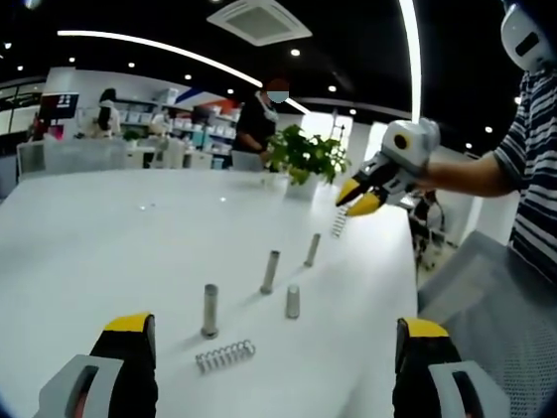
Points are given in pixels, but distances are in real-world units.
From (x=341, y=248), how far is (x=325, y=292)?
0.640 ft

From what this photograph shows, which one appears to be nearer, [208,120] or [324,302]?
[324,302]

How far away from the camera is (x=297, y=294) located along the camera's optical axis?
0.844ft

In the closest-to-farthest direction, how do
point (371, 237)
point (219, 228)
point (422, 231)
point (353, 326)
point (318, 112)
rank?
point (353, 326) → point (219, 228) → point (371, 237) → point (422, 231) → point (318, 112)

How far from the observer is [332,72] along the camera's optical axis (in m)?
3.411

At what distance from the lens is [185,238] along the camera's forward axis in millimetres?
349

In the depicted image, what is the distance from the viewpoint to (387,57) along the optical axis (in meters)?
2.317

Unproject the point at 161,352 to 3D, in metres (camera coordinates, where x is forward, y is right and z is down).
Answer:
(0.129, -0.102, 0.122)

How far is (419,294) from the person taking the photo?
32.3 centimetres

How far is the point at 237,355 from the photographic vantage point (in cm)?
15.2

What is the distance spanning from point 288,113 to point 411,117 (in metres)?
3.334

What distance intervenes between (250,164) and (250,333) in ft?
4.932

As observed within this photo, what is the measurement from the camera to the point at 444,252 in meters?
3.115

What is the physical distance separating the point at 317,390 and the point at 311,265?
0.234 m

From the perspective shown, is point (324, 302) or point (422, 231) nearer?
point (324, 302)

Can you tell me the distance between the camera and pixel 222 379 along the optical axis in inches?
4.85

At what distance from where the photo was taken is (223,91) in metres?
4.643

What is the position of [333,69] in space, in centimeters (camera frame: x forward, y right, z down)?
(325.1, 101.4, -266.4)

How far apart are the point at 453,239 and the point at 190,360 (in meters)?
4.897

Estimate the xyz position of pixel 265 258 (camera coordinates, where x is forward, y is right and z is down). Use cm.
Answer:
(34.5, -2.2, 8.3)

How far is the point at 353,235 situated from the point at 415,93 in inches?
136.14

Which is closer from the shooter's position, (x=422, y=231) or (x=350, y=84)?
(x=422, y=231)

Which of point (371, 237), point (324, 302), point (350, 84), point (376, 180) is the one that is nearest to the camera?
point (324, 302)
